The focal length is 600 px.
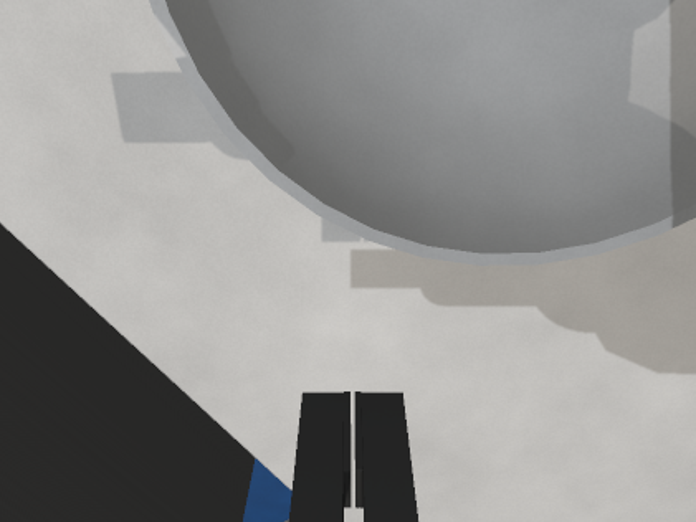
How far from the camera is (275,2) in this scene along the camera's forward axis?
135mm

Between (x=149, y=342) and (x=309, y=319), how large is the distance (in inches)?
2.17

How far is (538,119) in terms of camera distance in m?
0.151

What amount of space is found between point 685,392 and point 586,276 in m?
0.060

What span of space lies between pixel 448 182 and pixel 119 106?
0.092 m

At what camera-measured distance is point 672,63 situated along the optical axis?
5.57 inches

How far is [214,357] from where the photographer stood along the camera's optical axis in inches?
7.93

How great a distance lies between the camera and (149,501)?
62.5 cm

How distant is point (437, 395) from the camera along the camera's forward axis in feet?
0.681

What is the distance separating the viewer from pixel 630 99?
145mm

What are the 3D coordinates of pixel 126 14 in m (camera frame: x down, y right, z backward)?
(-0.064, -0.057, -0.152)

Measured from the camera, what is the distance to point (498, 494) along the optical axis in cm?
22.9

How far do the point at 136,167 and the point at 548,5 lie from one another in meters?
0.118

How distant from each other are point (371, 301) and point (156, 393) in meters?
0.603

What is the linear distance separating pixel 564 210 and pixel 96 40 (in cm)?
12.6

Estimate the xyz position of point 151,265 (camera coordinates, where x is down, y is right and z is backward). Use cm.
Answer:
(0.1, -6.2, -18.5)

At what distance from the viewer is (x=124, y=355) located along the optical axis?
713 mm

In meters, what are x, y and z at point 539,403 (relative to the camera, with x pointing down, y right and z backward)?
(0.049, 0.066, -0.209)
